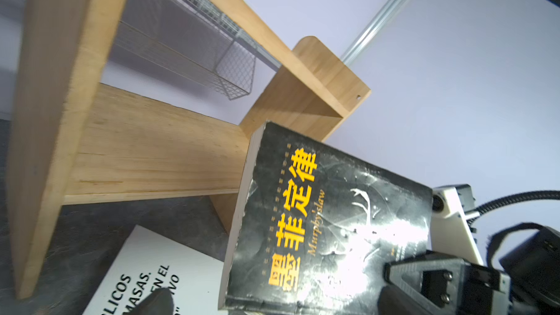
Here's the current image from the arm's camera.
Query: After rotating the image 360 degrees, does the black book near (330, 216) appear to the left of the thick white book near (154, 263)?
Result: no
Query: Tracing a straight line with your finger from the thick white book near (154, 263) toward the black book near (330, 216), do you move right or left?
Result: right
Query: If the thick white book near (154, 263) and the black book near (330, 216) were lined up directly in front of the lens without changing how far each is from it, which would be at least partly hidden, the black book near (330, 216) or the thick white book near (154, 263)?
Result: the thick white book
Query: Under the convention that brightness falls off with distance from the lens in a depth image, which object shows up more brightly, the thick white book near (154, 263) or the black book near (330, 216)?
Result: the black book
